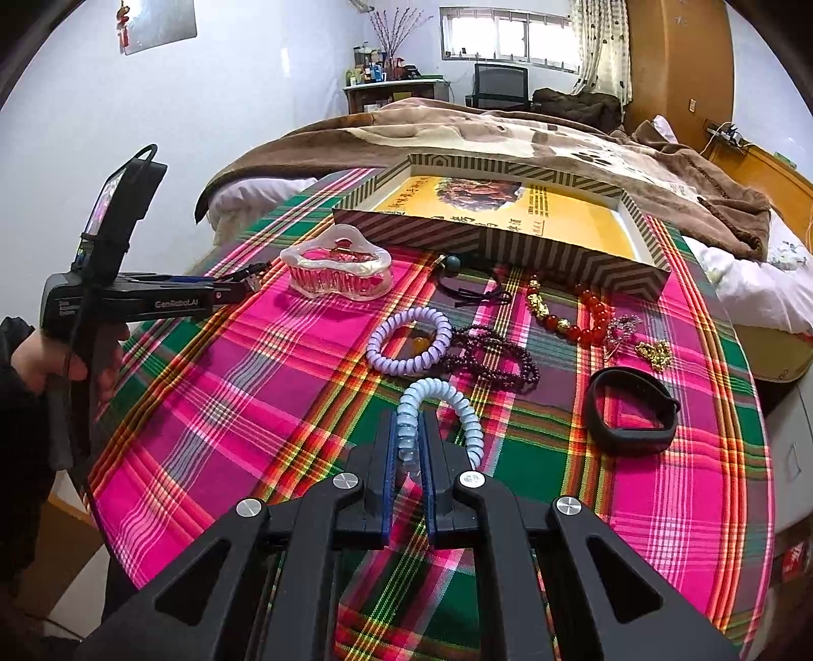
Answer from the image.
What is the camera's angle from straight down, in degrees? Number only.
44
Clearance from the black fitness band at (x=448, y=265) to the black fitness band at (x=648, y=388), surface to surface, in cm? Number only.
9
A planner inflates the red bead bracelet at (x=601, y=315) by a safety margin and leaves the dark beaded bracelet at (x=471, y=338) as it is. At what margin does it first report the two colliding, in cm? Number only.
3
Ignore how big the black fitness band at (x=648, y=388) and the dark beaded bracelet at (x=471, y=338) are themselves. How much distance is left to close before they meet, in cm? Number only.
3
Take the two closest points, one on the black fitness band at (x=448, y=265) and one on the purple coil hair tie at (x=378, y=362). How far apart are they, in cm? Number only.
3
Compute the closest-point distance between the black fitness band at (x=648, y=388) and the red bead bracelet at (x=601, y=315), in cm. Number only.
3
